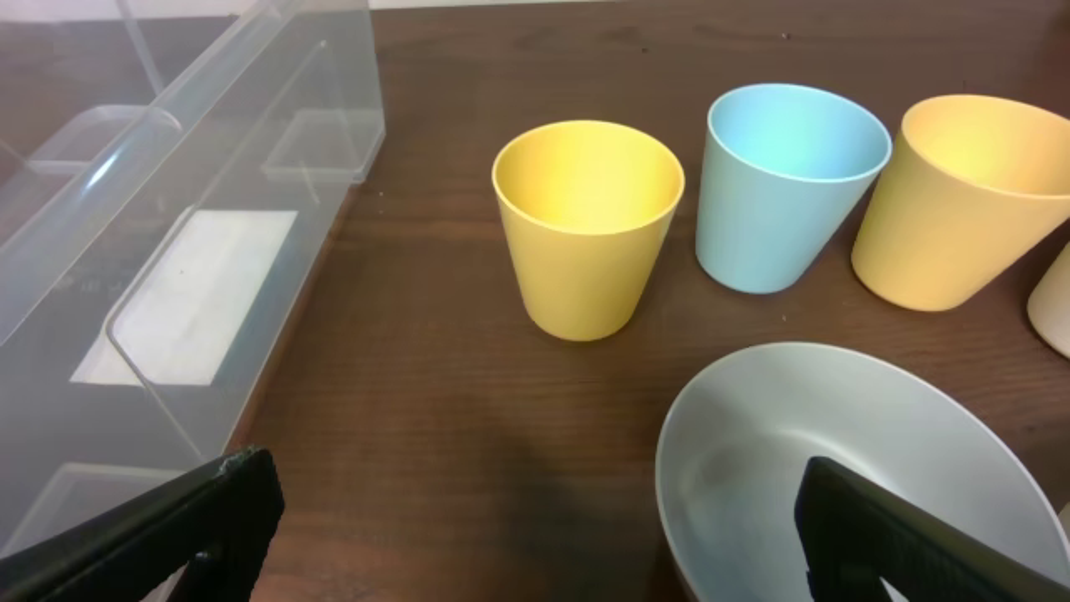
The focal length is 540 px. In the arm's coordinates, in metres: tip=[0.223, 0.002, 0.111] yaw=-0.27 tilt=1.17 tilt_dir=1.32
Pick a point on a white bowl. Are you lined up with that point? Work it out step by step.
White bowl: pixel (789, 402)
Going straight down, the gripper lands: below the image
Offset right in the image ≈ 0.099 m
Offset up in the image ≈ 0.078 m
Image right, in the arm's axes = (cos(yaw), sin(yaw)) = (cos(-0.27), sin(-0.27)) = (0.964, -0.267)
Image up, in the arm's axes = (-sin(yaw), cos(yaw)) = (0.267, 0.964)
Move = offset right × image right + offset up × image up = 0.099 × (0.964, -0.267) + 0.078 × (0.267, 0.964) = (0.116, 0.049) m
Goal = tip + move = (0.223, 0.002) + (0.116, 0.049) = (0.339, 0.051) m
Distance to move = √(0.116² + 0.049²) = 0.126 m
Lined up (within 0.02 m)? 0.126 ≥ 0.02, so no
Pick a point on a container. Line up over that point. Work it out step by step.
Container: pixel (191, 116)
Going straight down, the gripper lands: below the image
Offset right in the image ≈ -0.106 m
Offset up in the image ≈ 0.118 m
Image right, in the arm's axes = (cos(yaw), sin(yaw)) = (cos(-0.27), sin(-0.27)) = (0.964, -0.267)
Image up, in the arm's axes = (-sin(yaw), cos(yaw)) = (0.267, 0.964)
Move = offset right × image right + offset up × image up = -0.106 × (0.964, -0.267) + 0.118 × (0.267, 0.964) = (-0.071, 0.142) m
Goal = tip + move = (0.223, 0.002) + (-0.071, 0.142) = (0.152, 0.144) m
Distance to move = √((-0.071)² + 0.142²) = 0.159 m
Lined up already (within 0.02 m)? 0.159 ≥ 0.02, so no
